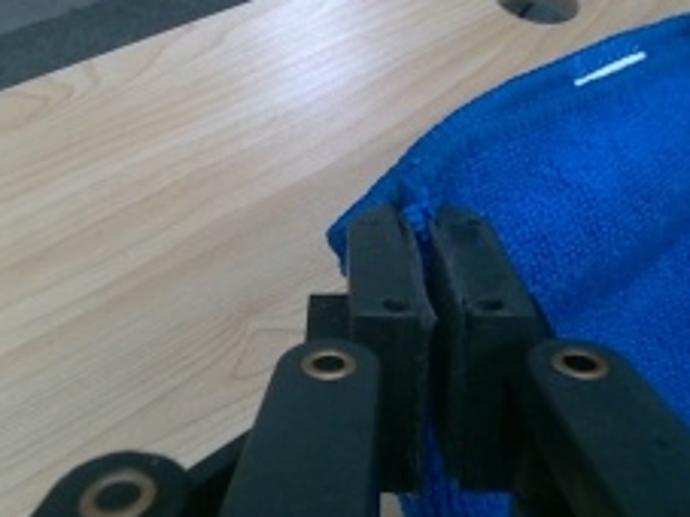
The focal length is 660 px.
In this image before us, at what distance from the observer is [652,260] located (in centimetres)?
14.5

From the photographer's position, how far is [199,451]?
0.212m

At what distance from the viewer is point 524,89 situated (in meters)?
0.138

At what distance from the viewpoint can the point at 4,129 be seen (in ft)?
0.946

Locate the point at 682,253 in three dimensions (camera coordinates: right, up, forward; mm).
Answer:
(77, 1, 150)

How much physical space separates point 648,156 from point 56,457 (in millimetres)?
189

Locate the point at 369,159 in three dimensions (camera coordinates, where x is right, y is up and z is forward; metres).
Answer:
(0.011, 0.044, 0.290)

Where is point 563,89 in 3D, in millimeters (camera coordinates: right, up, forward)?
(48, 37, 143)

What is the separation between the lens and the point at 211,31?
0.337 meters

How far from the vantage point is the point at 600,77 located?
149 mm

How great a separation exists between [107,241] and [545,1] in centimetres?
27.7

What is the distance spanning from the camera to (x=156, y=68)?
31.8cm

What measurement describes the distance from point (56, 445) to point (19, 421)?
16mm

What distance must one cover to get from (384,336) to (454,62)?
284 millimetres

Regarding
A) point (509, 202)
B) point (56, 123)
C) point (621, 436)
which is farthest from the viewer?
point (56, 123)

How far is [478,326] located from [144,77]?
0.279 m

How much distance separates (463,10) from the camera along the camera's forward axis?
361 mm

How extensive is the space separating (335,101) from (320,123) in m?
0.017

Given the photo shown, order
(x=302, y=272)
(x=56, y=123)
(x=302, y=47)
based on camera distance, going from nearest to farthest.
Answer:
(x=302, y=272), (x=56, y=123), (x=302, y=47)

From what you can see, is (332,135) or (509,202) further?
(332,135)

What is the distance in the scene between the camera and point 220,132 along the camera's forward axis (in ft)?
0.966

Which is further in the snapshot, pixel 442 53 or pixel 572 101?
pixel 442 53
